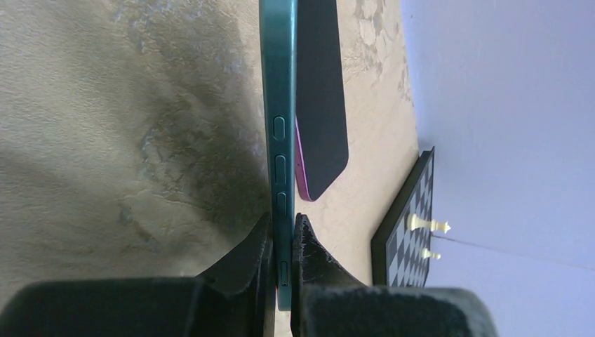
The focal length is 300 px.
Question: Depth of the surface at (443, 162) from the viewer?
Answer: ~24.2 in.

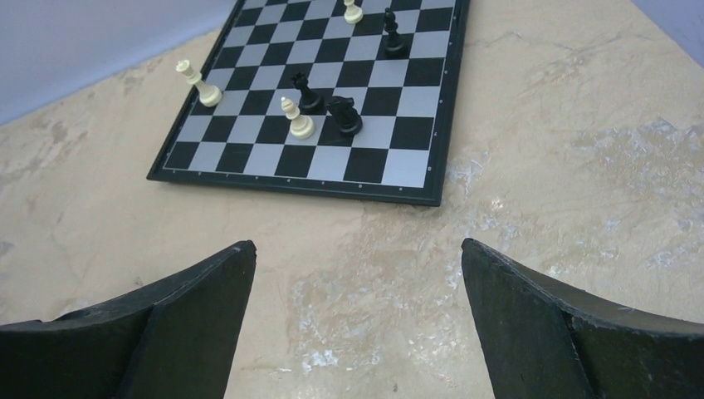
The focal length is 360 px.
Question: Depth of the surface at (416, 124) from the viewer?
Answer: ~12.7 in.

